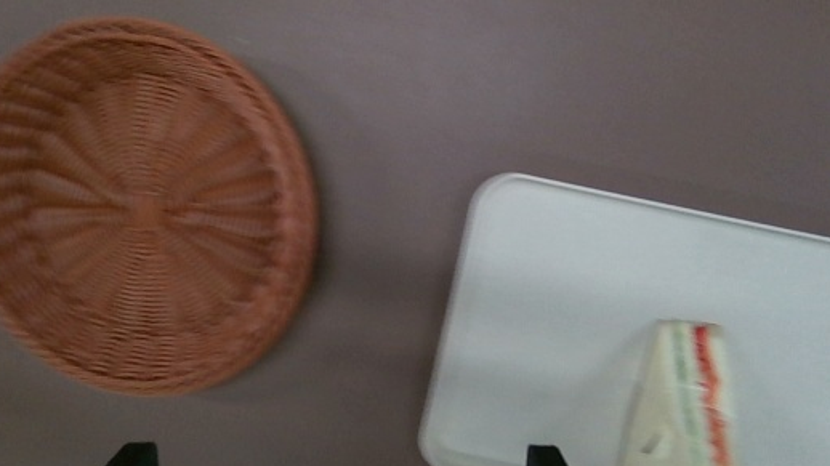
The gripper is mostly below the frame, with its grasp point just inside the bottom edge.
- Along the approach vector, what's the offset from the TCP to the tray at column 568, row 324?
- about 34.6 cm
- How far must the arm move sideways so the gripper is aligned with the tray?
- right by 15.9 cm
